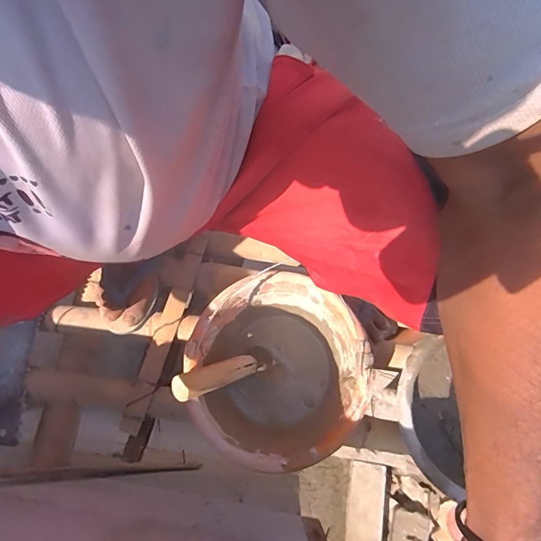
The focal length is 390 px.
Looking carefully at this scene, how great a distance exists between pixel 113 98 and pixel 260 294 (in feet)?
1.448

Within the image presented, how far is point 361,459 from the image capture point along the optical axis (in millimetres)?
2300

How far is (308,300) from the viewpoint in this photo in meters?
0.587

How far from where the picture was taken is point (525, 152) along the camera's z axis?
0.159 meters

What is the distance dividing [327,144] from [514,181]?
0.200 m

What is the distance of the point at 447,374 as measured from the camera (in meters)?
0.594

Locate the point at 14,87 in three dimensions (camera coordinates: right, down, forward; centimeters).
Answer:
(-9.8, -7.0, 14.8)

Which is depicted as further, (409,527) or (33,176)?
(409,527)

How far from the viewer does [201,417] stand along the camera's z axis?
505 mm

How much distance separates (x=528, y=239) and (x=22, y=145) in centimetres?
23.0

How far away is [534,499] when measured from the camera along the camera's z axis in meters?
0.208

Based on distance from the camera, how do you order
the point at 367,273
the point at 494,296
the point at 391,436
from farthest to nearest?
1. the point at 391,436
2. the point at 367,273
3. the point at 494,296

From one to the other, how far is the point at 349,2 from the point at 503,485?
0.247m

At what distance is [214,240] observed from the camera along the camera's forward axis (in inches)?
31.00

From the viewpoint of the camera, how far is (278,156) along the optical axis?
38.2 centimetres

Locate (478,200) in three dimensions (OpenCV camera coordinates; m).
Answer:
(0.102, -0.034, 0.189)

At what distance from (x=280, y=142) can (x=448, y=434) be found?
47.1cm

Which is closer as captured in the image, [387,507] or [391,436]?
[391,436]

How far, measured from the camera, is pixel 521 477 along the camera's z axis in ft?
0.681

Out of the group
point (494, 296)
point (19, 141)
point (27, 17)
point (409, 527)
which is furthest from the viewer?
point (409, 527)

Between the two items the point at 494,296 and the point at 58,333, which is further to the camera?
the point at 58,333

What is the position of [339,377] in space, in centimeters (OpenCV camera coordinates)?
(10.2, 15.9, 57.8)

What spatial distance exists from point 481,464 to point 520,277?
0.389ft
